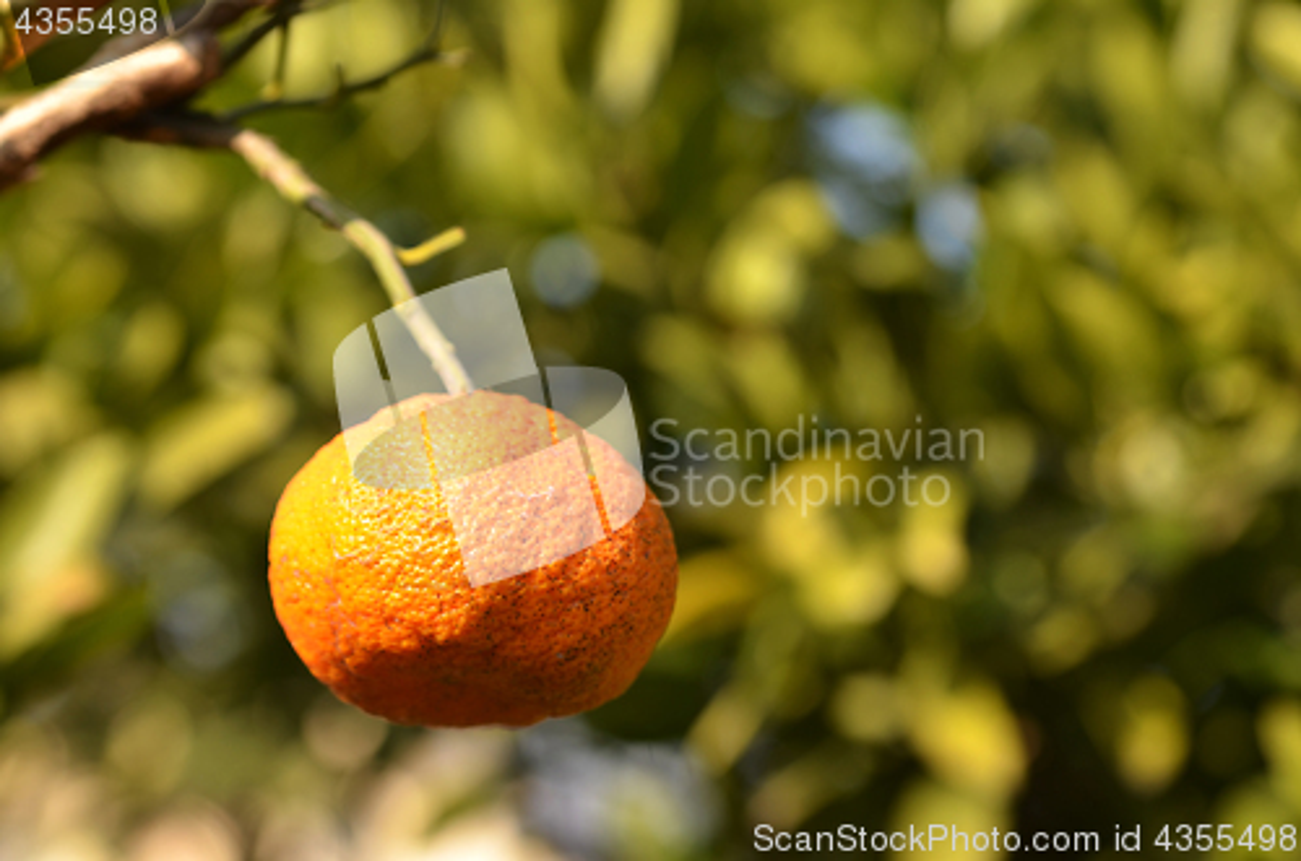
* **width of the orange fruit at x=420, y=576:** 6.4 centimeters
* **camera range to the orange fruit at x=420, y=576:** 21.8 centimeters
